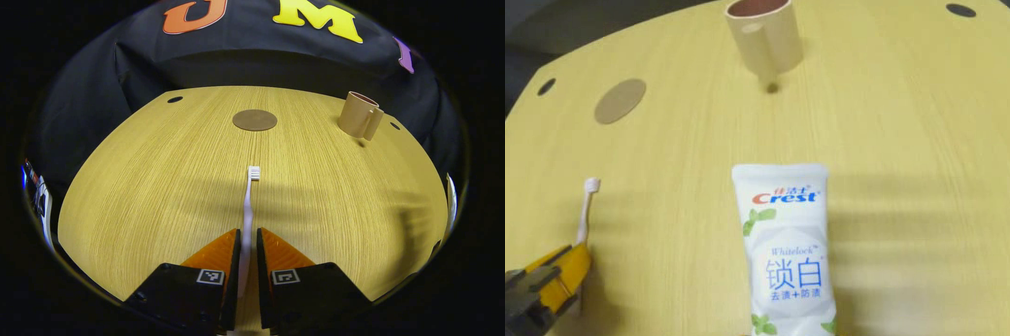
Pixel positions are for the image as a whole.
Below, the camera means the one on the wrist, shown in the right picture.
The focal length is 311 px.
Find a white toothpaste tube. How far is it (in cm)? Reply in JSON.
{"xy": [786, 278], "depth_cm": 11.9}
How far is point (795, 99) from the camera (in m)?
0.30
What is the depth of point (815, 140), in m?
0.27
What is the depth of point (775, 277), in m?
0.12
